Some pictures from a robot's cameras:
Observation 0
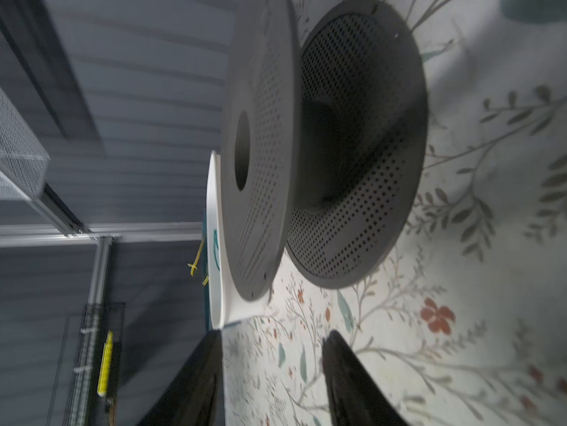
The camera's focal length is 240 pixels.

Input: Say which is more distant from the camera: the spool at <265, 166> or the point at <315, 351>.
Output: The point at <315, 351>
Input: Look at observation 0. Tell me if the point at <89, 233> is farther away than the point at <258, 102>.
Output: Yes
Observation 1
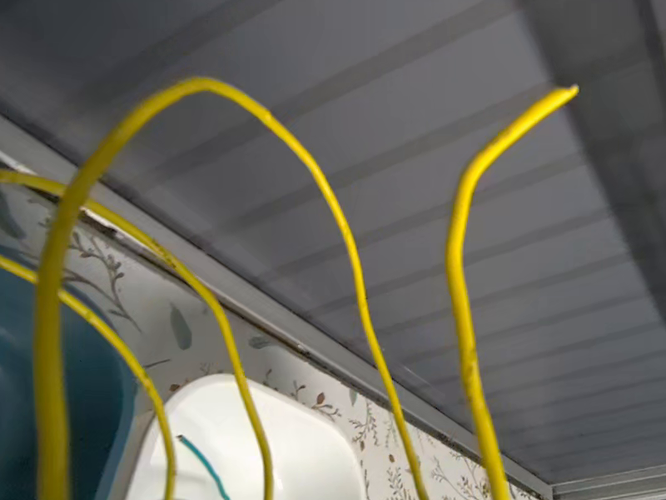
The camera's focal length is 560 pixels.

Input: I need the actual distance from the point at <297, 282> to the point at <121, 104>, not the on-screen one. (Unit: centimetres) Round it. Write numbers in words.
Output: Eighteen centimetres
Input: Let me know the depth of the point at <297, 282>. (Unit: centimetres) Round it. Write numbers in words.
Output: Forty-nine centimetres
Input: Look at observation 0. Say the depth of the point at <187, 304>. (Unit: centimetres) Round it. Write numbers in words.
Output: Eighty centimetres
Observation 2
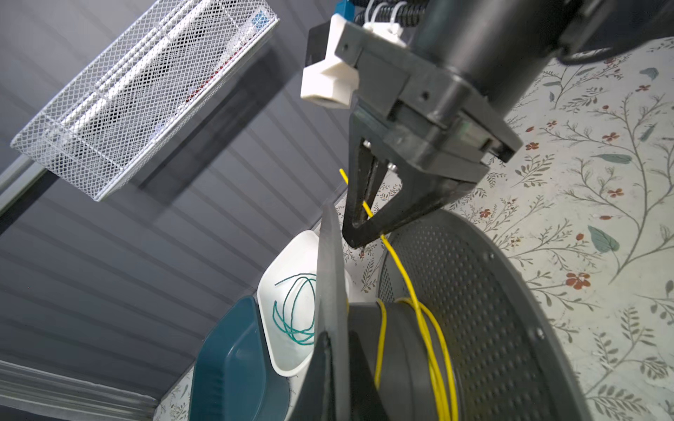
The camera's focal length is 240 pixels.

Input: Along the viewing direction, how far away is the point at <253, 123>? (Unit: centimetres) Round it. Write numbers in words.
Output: Fifty-three centimetres
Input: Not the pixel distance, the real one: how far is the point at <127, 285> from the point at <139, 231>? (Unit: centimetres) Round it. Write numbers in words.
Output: Twelve centimetres
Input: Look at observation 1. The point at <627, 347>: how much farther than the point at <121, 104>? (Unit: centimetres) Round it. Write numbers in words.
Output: Twelve centimetres
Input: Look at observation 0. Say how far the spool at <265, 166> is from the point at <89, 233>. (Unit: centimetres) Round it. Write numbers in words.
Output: Ninety centimetres
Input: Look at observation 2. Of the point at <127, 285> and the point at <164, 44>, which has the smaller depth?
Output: The point at <164, 44>
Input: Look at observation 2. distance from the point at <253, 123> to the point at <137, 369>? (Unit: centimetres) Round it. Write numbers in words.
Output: Sixty-three centimetres
